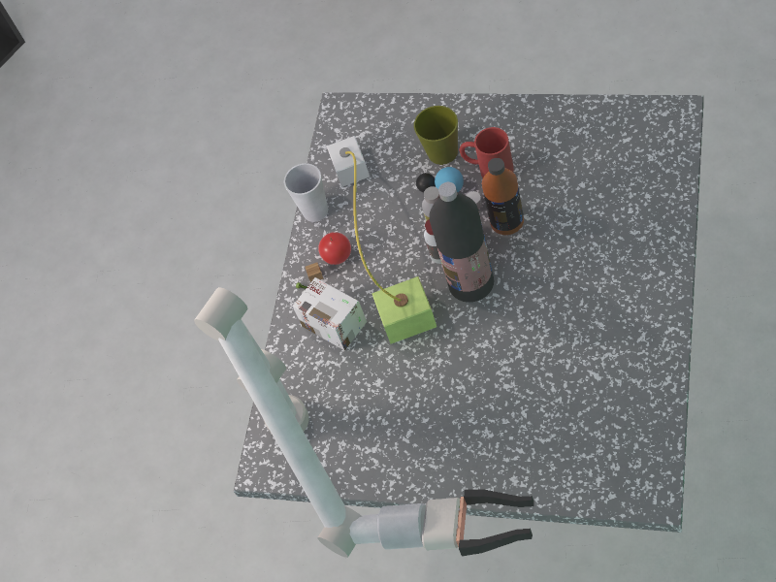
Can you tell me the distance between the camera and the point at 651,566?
3.119 meters

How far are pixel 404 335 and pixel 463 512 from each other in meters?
0.436

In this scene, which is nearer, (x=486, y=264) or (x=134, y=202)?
(x=486, y=264)

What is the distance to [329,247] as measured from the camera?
8.574ft

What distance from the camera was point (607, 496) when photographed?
7.590ft

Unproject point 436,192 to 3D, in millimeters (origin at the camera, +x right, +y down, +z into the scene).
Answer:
(90, -185, 2554)

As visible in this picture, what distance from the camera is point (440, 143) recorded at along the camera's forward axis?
2654 millimetres

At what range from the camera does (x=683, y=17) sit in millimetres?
3920

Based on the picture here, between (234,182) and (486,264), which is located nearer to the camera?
(486,264)

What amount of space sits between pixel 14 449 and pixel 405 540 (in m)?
1.730

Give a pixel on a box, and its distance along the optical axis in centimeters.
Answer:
[330, 313], 250.7 centimeters

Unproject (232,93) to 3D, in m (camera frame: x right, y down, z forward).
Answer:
(-0.470, -0.595, 4.090)

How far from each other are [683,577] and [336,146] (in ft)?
4.183

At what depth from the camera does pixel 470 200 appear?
2.378 metres

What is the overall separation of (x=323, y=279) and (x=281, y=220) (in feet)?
3.920

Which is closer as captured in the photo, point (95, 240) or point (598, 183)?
point (598, 183)

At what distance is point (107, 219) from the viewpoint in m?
3.931

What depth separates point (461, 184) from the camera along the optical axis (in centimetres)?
266.0
